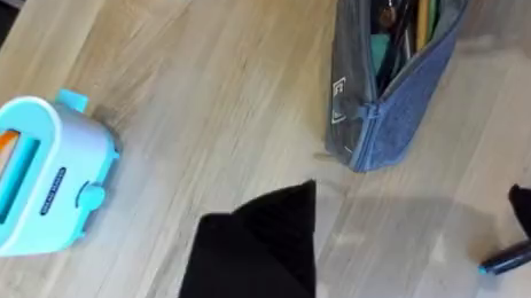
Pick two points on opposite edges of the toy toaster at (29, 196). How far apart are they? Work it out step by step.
Actual span ≈ 14.5 cm
Edges: (2, 255), (78, 94)
Apparent span = √((78 - 2)² + (255 - 94)²) = 178 px
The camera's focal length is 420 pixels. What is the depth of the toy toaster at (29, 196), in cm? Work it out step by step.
Depth = focal length · actual span / apparent span = 420 · 14.5 / 178 = 34.2 cm
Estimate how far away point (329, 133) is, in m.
0.382
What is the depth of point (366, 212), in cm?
39.1
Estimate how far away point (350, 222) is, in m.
0.391
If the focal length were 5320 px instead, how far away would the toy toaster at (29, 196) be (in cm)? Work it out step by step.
Depth = focal length · actual span / apparent span = 5320 · 14.5 / 178 = 433.4 cm
